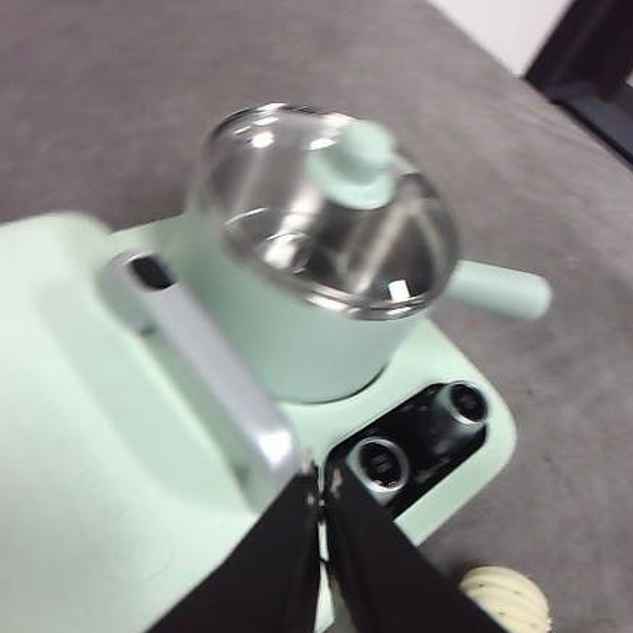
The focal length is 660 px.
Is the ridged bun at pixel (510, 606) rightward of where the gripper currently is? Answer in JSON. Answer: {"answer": true}
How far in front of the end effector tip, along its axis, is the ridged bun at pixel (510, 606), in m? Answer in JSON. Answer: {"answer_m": 0.197}
